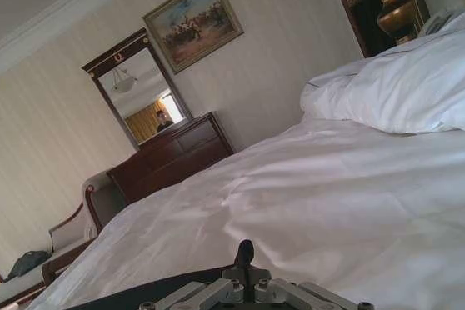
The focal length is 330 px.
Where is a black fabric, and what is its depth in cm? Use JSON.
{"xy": [33, 257], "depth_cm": 341.5}
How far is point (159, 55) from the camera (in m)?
3.243
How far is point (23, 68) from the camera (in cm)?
331.4
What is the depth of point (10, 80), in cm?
334.9
